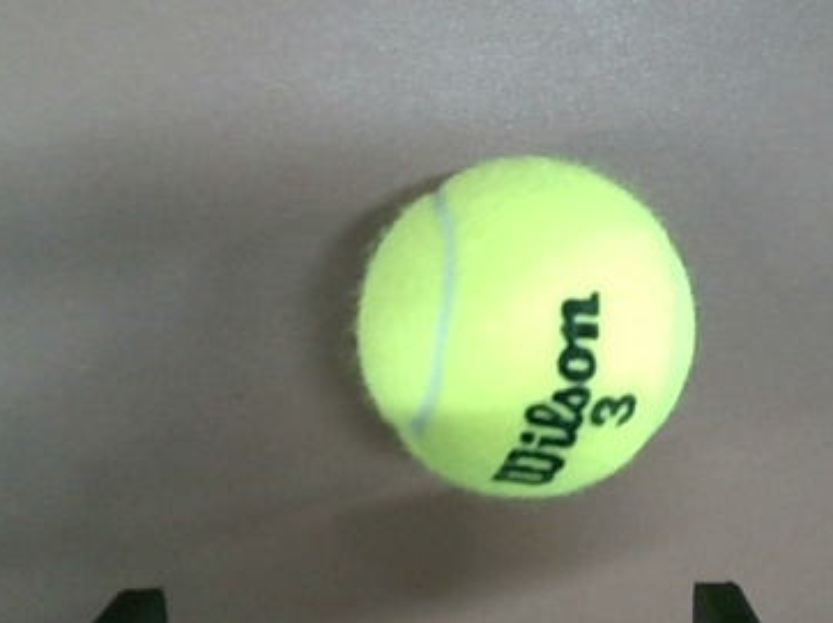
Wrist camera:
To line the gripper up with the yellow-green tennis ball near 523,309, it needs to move 0.016 m to the right.
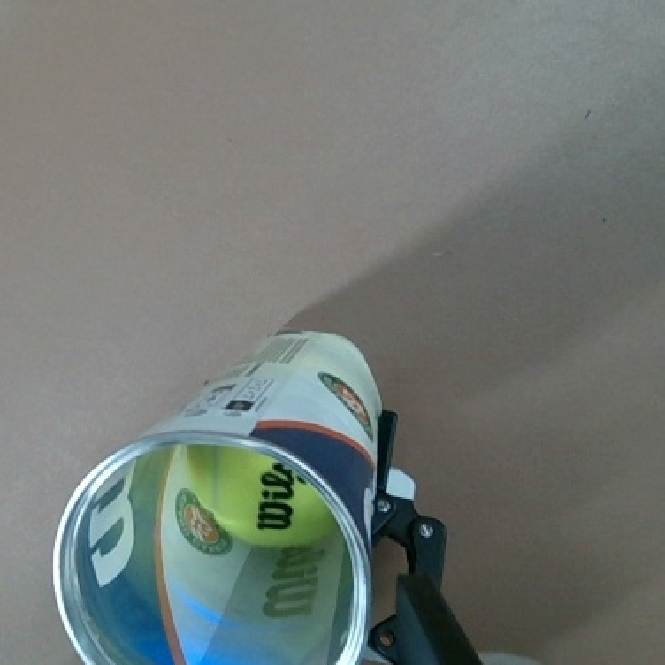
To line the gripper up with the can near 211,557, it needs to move 0.002 m to the right.
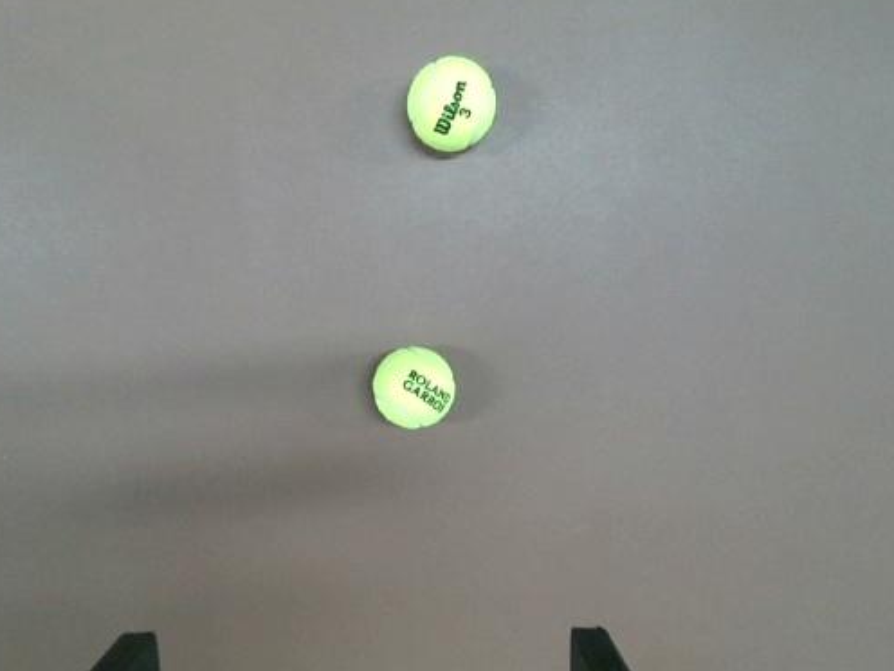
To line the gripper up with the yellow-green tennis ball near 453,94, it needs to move 0.045 m to the right.
